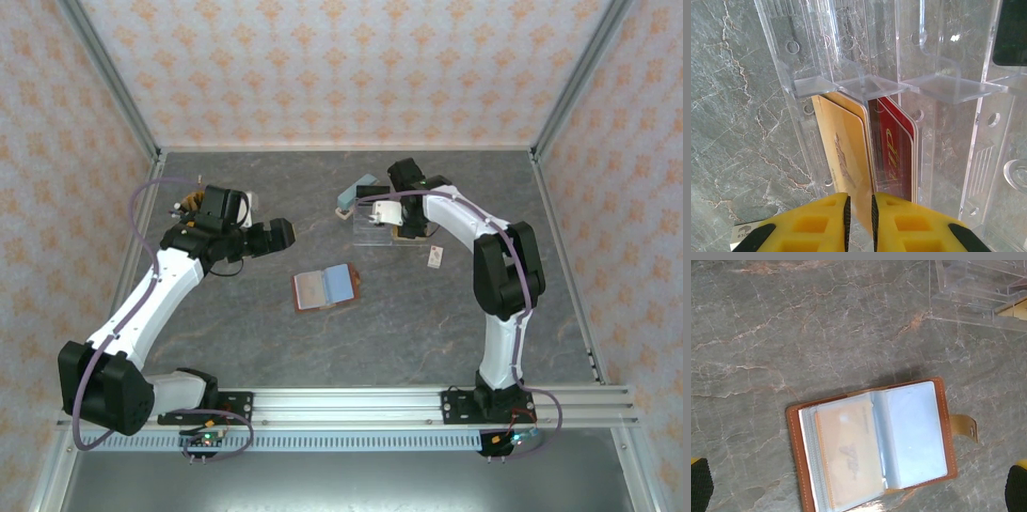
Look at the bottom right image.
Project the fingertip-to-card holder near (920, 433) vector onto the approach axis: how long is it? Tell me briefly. Close to 16.7 cm.
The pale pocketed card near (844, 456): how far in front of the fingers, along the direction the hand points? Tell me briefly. Around 13.5 cm to go.
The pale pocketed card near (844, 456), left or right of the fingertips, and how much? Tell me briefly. From here, 1.3 cm to the left.
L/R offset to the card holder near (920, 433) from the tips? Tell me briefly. Around 6.1 cm to the right.
